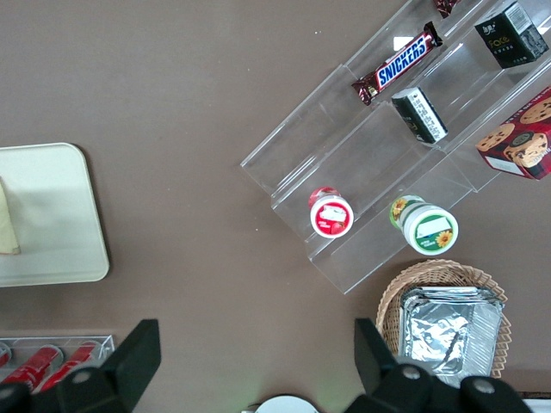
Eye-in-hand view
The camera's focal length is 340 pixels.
> Tell me how far into the scene the point at 443,95 sits, measured from the camera. In centimetres, please. Number only.
54.6
> Judge whether the point at 100,221 lies more than 50 cm away from the camera.
Yes
> What's the depth to the point at 410,319? In centimetres, please. Number only.
59.1
